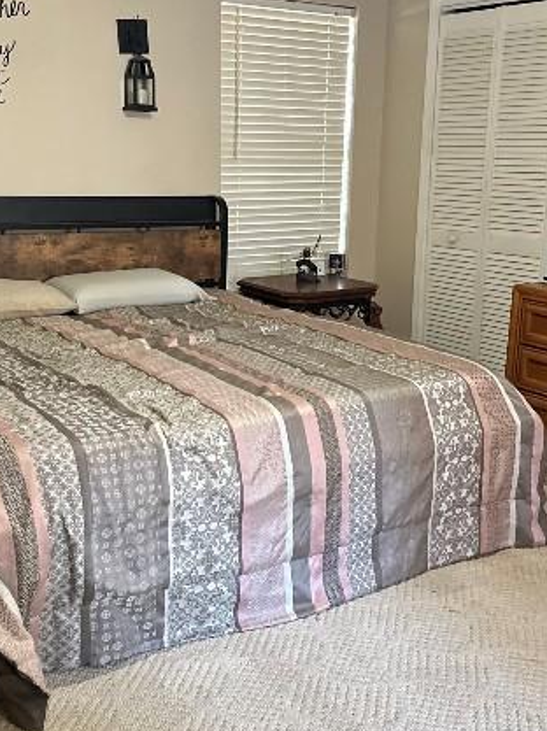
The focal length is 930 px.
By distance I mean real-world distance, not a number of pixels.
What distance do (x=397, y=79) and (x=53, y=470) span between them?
11.9ft

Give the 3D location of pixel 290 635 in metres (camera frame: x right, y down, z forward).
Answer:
(0.05, 0.76, 2.65)

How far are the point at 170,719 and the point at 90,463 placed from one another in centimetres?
64

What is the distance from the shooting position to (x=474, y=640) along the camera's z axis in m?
2.64

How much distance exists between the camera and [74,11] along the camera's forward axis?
4.19 meters

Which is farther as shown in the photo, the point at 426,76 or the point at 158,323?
the point at 426,76

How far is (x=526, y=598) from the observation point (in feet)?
9.45

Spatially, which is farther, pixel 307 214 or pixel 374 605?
pixel 307 214

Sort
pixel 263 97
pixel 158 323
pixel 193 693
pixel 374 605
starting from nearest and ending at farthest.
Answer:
1. pixel 193 693
2. pixel 374 605
3. pixel 158 323
4. pixel 263 97

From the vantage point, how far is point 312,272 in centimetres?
491

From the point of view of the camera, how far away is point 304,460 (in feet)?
8.70

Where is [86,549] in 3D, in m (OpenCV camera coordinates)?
(-0.46, 0.45, 2.31)

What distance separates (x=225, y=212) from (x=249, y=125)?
0.49 metres

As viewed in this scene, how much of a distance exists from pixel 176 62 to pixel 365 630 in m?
3.00

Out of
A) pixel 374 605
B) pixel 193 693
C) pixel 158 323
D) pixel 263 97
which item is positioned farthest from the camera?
pixel 263 97

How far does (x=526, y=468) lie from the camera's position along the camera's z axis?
124 inches

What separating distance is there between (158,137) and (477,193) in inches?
65.7

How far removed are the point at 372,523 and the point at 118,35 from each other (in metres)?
2.73

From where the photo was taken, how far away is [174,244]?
4.64 metres

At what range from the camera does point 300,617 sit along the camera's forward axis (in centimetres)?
273

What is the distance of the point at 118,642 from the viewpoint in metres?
2.44

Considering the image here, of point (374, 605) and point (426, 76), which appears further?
point (426, 76)

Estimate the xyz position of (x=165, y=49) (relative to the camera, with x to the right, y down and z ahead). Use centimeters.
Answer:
(-53, -154, 448)
